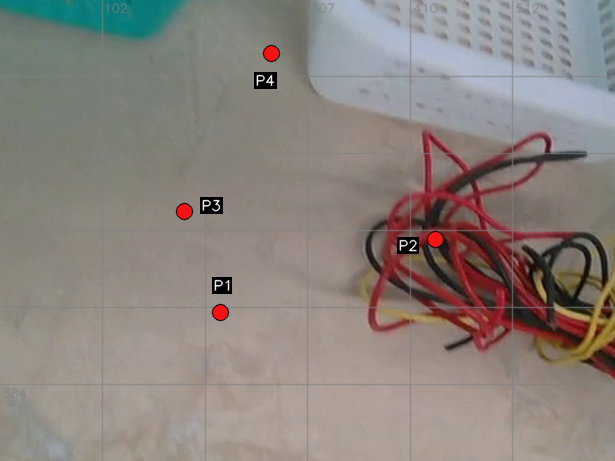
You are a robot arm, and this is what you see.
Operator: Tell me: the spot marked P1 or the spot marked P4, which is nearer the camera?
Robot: spot marked P1
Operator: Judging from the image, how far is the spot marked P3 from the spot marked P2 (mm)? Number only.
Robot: 121
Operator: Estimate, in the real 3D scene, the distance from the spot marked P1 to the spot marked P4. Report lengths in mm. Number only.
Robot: 139
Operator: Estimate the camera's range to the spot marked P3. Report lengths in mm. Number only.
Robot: 283
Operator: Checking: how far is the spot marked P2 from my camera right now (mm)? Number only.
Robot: 298
